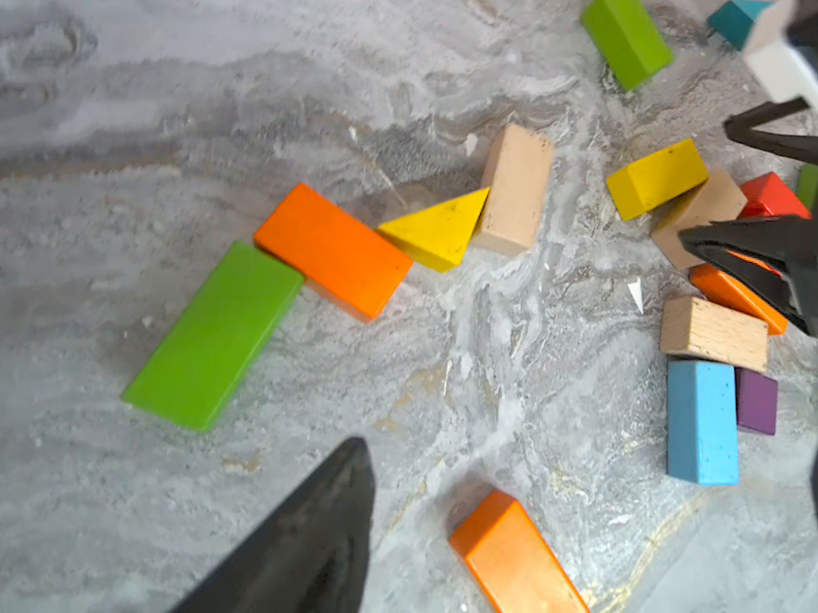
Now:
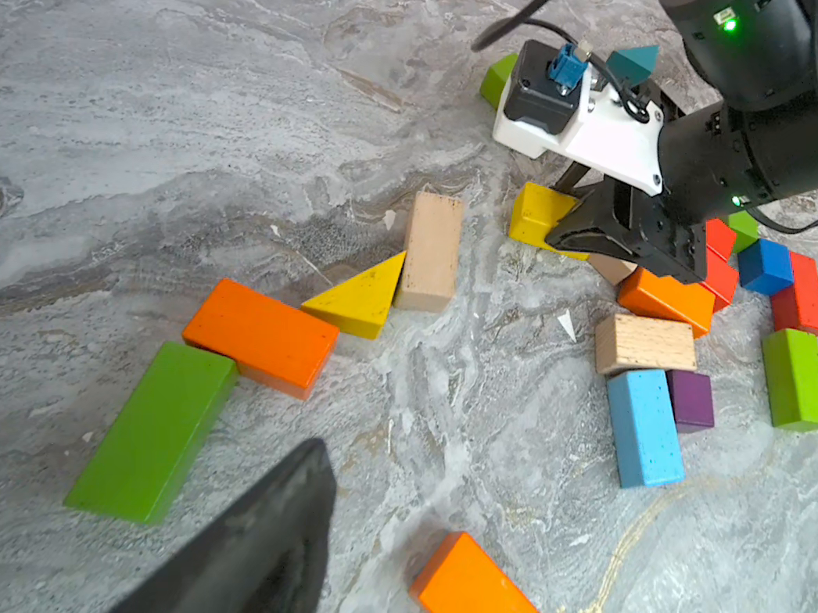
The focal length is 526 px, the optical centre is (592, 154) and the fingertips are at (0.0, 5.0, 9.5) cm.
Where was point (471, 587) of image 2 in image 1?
[511, 550]
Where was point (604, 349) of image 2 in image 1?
[673, 330]
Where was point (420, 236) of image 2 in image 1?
[505, 173]
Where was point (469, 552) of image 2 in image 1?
[514, 517]
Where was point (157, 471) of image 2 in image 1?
[218, 379]
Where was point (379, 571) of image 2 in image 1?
[422, 514]
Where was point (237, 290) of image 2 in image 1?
[312, 198]
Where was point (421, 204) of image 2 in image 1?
[510, 137]
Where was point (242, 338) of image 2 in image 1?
[314, 252]
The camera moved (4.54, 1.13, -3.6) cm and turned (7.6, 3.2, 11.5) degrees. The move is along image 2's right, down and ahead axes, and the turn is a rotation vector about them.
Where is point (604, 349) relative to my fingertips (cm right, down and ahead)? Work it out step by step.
Same point in image 1: (673, 330)
Lens distortion: small
With the camera's turn undone = (673, 330) rotated by (-7.6, -3.2, -11.5) degrees = (689, 391)
Shift in x = 689 − 604 = 85 px
Pixels from centre = 689 − 592 = 97 px
Depth = (focal length × move right − pixels from centre × move ahead) ÷ shift = (526 × 4.54 − 97 × (-3.6)) ÷ 85 = (2388.04 − (-349.2)) ÷ 85 = 2737.24 ÷ 85 = 32.2 cm
Right of the camera ≈ 0.8 cm
Down from the camera ≈ 11.2 cm
From the fingertips = (right, down, depth) − fingertips = (0.8, 11.2, 32.2) − (0.0, 5.0, 9.5) = (0.8, 6.2, 22.7) cm
Between the fingers? no
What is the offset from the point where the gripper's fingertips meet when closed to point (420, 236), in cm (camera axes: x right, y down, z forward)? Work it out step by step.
Same point in image 1: (505, 173)
Lens distortion: small
With the camera's turn undone = (505, 173) rotated by (-7.6, -3.2, -11.5) degrees = (486, 264)
Shift in x = 486 − 420 = 66 px
Pixels from centre = 486 − 592 = -106 px
Depth = (focal length × move right − pixels from centre × move ahead) ÷ shift = (526 × 4.54 − (-106) × (-3.6)) ÷ 66 = (2388.04 − 381.6) ÷ 66 = 2006.44 ÷ 66 = 30.4 cm
Right of the camera ≈ -10.0 cm
Down from the camera ≈ 4.4 cm
From the fingertips = (right, down, depth) − fingertips = (-10.0, 4.4, 30.4) − (0.0, 5.0, 9.5) = (-10.0, -0.6, 20.9) cm
Between the fingers? no
